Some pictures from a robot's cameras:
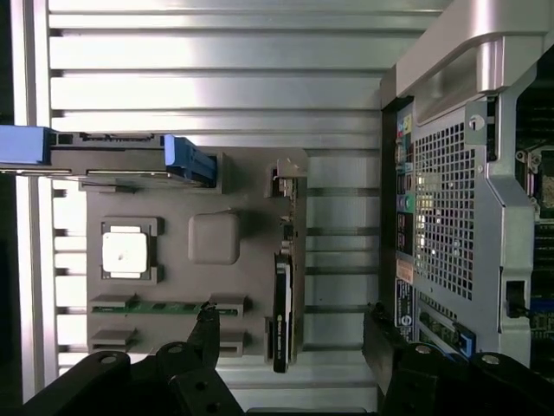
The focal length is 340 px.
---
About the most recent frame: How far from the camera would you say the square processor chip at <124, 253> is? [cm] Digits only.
32
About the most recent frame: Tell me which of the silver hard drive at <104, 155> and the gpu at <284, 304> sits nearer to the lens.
silver hard drive
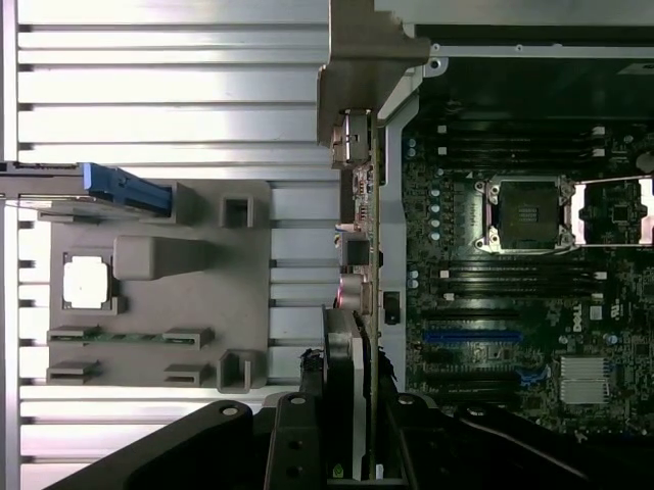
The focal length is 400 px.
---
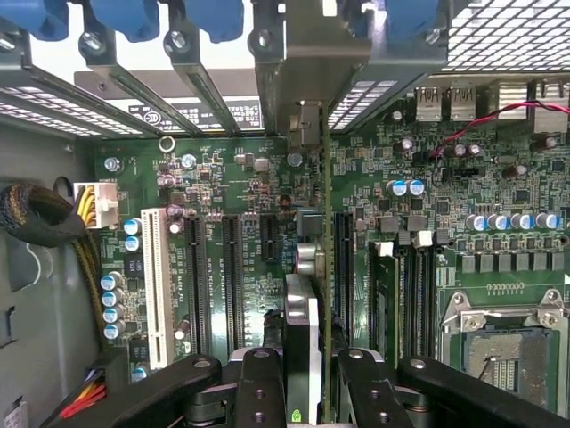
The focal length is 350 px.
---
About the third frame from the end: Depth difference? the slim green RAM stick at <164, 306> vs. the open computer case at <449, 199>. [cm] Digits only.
10
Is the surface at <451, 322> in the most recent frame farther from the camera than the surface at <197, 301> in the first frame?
no
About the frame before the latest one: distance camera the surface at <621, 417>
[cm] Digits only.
38
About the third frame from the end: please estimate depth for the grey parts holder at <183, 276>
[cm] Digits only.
34
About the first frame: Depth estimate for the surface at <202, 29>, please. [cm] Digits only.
34
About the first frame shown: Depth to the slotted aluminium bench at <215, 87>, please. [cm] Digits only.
34
